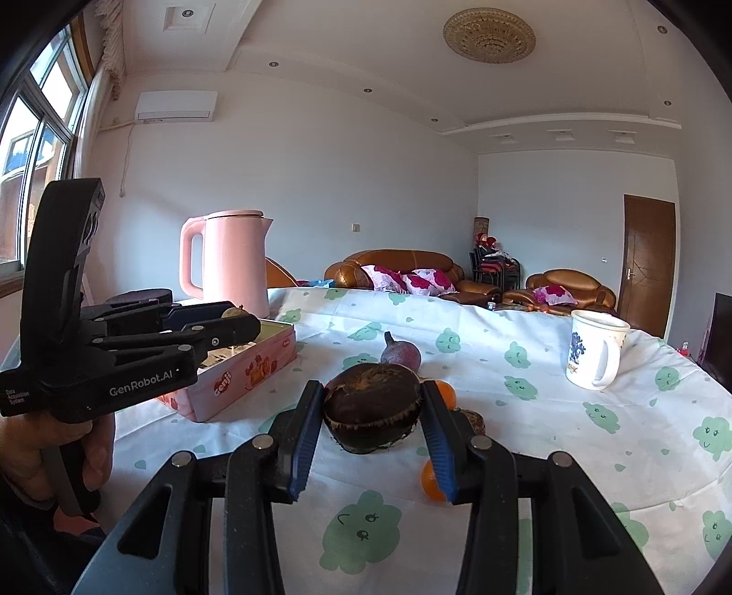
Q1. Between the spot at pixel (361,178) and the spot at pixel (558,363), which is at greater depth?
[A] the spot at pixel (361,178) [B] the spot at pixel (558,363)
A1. [A] the spot at pixel (361,178)

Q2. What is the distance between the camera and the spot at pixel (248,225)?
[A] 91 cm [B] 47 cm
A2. [B] 47 cm

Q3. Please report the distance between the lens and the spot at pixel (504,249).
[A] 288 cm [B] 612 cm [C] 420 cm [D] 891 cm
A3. [C] 420 cm

